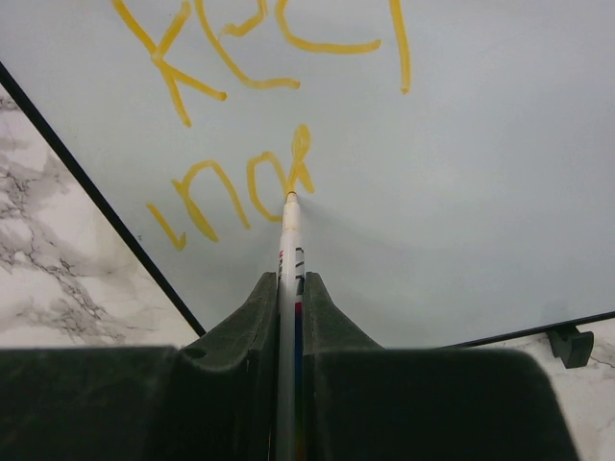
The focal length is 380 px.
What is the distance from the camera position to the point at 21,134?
1.230ft

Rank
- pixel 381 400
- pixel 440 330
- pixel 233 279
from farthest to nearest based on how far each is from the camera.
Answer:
1. pixel 440 330
2. pixel 233 279
3. pixel 381 400

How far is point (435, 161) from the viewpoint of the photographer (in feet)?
0.564

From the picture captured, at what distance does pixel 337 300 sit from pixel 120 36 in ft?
0.547

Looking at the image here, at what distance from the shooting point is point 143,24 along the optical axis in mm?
138

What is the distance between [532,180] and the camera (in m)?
0.178

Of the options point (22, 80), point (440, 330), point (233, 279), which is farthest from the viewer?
point (440, 330)

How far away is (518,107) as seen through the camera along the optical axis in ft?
0.516

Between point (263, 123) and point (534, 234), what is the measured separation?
0.151m

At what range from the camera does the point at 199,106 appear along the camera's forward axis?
0.156 metres

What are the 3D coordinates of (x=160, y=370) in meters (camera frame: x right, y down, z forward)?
(-0.014, 0.013, 0.036)

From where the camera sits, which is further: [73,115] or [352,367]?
[73,115]

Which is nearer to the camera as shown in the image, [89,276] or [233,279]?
[233,279]

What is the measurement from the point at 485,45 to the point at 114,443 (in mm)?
166

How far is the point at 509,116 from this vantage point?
0.160 m

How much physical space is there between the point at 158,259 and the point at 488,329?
208 millimetres

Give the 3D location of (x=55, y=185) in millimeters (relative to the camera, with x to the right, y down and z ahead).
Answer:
(-246, -45, 361)

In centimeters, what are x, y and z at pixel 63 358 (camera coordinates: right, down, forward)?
(-2.4, 1.2, 3.6)

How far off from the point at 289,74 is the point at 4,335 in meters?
0.387

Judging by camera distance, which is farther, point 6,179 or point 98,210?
point 6,179

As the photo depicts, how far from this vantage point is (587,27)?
0.459ft

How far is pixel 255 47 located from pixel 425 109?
73 mm

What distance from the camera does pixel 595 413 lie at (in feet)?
0.827
